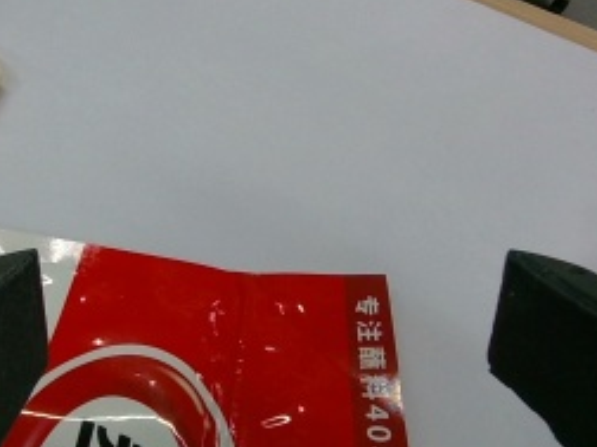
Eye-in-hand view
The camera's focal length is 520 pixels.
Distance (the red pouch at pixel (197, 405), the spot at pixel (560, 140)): 22.7cm.
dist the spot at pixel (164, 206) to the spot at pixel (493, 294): 12.5cm.
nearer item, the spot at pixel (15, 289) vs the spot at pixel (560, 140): The spot at pixel (15, 289).
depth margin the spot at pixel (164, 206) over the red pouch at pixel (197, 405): 4.8cm.
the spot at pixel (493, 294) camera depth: 19.9cm.
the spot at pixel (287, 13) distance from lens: 30.0cm.
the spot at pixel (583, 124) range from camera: 29.2cm.
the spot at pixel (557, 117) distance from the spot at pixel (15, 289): 28.6cm.
